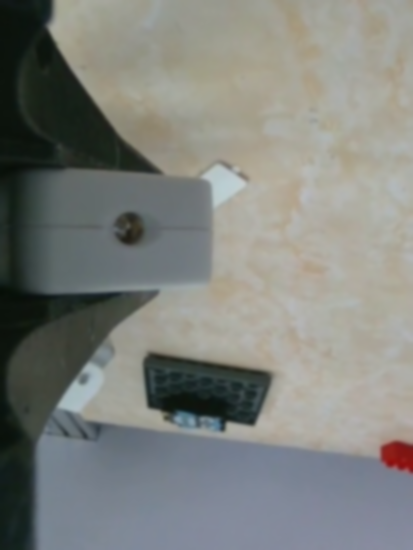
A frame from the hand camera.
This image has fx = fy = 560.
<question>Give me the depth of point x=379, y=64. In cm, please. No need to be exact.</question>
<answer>25</answer>
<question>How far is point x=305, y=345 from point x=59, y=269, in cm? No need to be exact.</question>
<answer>44</answer>
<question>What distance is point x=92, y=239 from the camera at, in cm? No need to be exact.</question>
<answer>9</answer>
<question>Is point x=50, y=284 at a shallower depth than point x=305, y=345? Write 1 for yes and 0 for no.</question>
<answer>1</answer>
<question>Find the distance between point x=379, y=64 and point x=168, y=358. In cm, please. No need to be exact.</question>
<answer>39</answer>
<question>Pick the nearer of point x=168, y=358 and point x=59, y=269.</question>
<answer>point x=59, y=269</answer>
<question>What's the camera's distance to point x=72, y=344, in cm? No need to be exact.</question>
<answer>9</answer>
